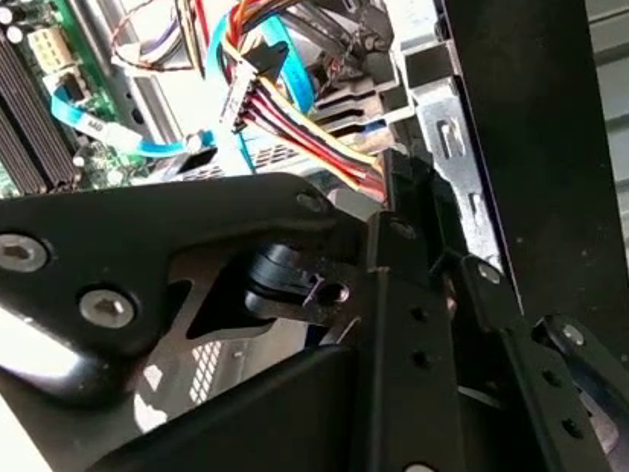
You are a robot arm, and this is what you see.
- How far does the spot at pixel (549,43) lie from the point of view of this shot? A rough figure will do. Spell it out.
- one hundred fifty-one millimetres
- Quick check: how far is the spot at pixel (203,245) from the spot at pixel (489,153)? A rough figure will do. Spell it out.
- ninety-eight millimetres
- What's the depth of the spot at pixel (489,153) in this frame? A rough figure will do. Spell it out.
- one hundred sixty-four millimetres
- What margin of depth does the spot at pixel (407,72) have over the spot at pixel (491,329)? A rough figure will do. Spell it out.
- fifty-four millimetres
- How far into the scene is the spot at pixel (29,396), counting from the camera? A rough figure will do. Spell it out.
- seventy-four millimetres
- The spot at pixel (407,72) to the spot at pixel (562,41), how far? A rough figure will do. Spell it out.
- forty-one millimetres
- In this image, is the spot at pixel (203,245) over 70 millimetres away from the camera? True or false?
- true
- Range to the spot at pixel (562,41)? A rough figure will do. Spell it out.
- one hundred fifty-one millimetres
